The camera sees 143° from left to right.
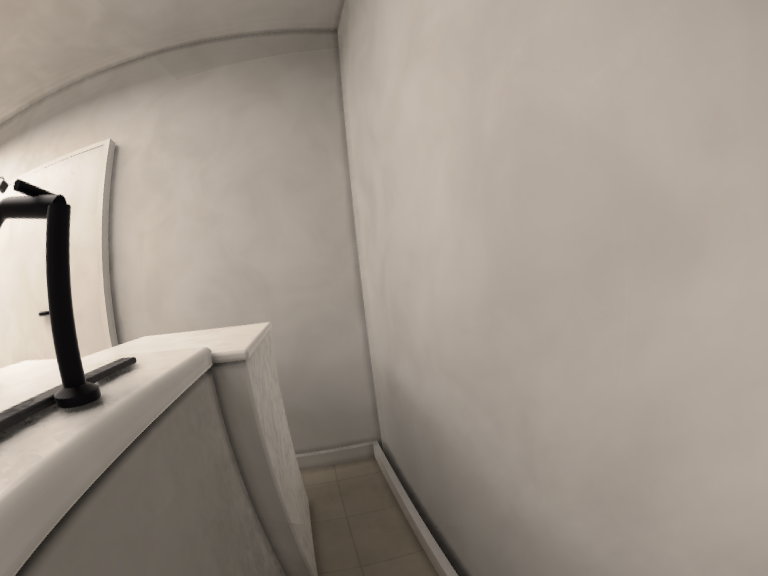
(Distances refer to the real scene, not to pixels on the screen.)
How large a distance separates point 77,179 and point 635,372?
7.594 feet

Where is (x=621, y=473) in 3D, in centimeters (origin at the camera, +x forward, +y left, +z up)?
(23.9, -28.1, -22.0)

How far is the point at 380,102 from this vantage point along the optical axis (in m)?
0.928

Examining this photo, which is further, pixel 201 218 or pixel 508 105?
pixel 201 218

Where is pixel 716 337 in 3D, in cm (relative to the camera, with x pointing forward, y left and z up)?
(14.8, -28.4, -4.2)

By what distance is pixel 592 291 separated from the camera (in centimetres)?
29.6

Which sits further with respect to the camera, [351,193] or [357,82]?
[351,193]

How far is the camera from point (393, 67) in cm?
76.5

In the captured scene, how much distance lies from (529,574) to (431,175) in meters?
0.893

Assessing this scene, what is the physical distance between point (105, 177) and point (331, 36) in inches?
64.50

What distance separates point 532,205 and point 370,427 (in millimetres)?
1554

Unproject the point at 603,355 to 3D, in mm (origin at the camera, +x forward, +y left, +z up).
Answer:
(284, -251, -77)

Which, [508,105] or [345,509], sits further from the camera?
[345,509]

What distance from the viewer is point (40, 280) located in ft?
3.258

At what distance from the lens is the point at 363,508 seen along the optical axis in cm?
112.9

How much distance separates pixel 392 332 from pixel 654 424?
96.1 cm

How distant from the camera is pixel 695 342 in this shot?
17.0 cm

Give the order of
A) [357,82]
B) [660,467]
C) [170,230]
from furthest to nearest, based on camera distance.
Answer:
[170,230]
[357,82]
[660,467]

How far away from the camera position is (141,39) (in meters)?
1.033

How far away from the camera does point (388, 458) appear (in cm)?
151.4

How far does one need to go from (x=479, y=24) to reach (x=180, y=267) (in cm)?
159.2

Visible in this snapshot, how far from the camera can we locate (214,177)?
54.47 inches

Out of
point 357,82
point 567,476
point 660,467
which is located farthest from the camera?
point 357,82
